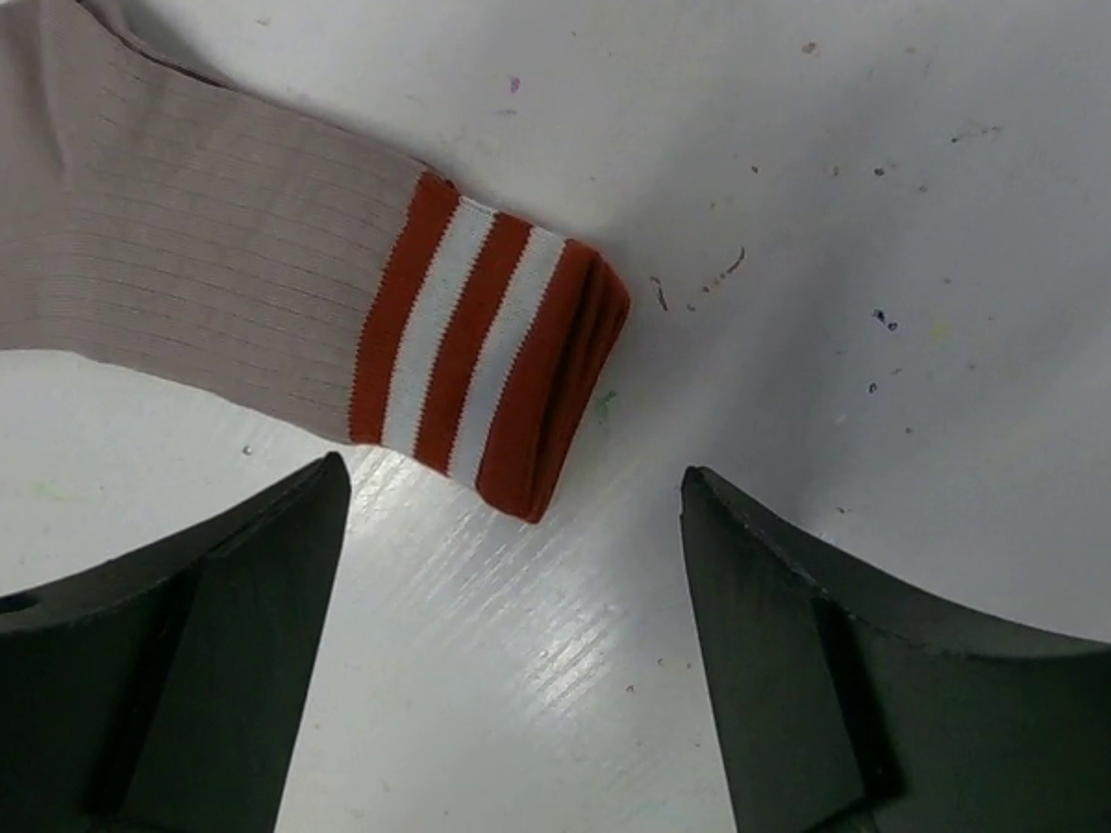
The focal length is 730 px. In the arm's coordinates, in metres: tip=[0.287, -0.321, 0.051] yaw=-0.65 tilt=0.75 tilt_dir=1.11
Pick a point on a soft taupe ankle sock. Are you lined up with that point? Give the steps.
Soft taupe ankle sock: pixel (171, 226)
Spot straight below the gripper: (536, 453)
Offset right in the picture ≈ -0.106 m
Offset up in the picture ≈ 0.055 m
Picture right, in the arm's axes = (cos(yaw), sin(yaw)) = (cos(-0.65), sin(-0.65)) = (0.796, -0.605)
Picture up, in the arm's axes = (-sin(yaw), cos(yaw)) = (0.605, 0.796)
Move = offset right × picture right + offset up × picture up = -0.106 × (0.796, -0.605) + 0.055 × (0.605, 0.796) = (-0.051, 0.108) m
New position = tip + move = (0.287, -0.321) + (-0.051, 0.108) = (0.236, -0.213) m
Distance to move = √((-0.051)² + 0.108²) = 0.119 m
Lined up (within 0.02 m)? 0.119 ≥ 0.02, so no
